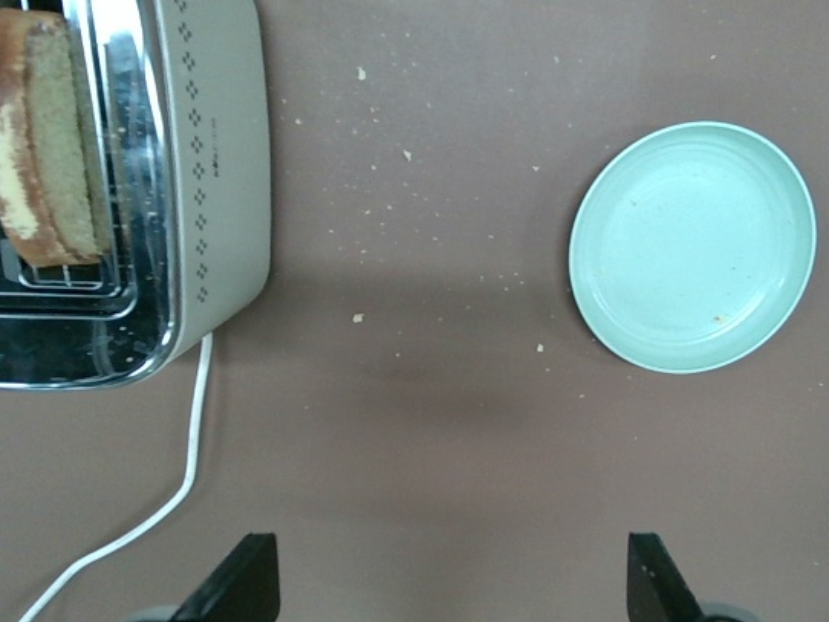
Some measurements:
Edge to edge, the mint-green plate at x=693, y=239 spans 7.9 in.
